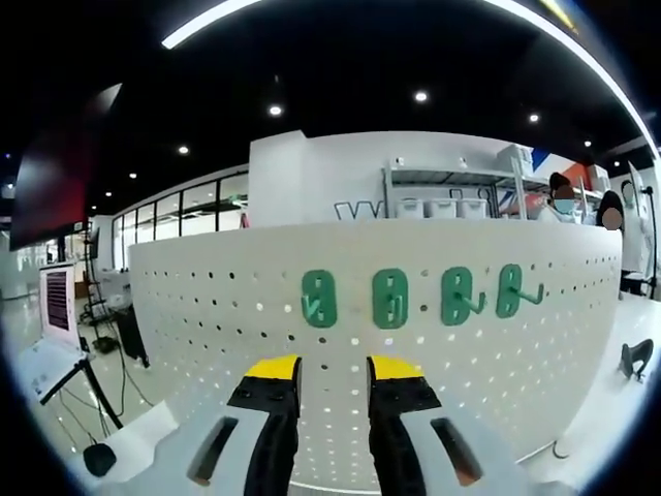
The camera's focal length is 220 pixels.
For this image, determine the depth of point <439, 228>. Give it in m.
approximately 0.14 metres

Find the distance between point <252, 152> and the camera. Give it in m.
approximately 2.51 metres

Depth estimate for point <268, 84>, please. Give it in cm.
approximately 185 centimetres

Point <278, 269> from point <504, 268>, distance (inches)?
approximately 7 inches

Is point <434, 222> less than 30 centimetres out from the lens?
yes

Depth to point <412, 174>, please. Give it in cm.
approximately 197 centimetres

